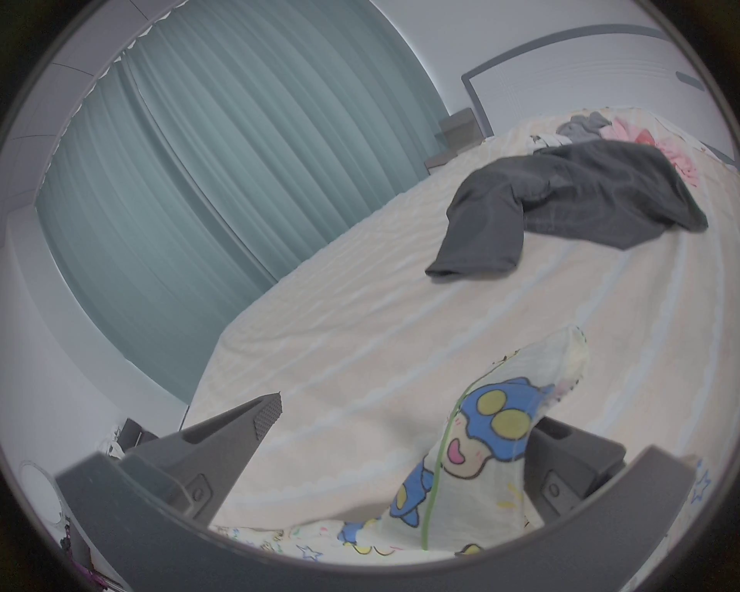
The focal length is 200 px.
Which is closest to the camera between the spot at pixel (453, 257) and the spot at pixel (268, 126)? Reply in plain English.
The spot at pixel (453, 257) is closer to the camera.
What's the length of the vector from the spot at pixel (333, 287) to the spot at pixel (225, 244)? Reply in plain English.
Close to 99.6 cm.
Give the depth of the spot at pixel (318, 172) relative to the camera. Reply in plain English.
The spot at pixel (318, 172) sits about 104.4 cm away.
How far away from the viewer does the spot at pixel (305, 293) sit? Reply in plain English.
Estimated at 58.5 cm.
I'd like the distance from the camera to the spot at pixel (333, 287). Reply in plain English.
Roughly 49.9 cm from the viewpoint.
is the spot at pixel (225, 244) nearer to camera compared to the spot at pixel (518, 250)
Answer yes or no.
no
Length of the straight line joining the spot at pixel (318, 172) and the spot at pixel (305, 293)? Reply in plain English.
Estimated: 86.1 cm.
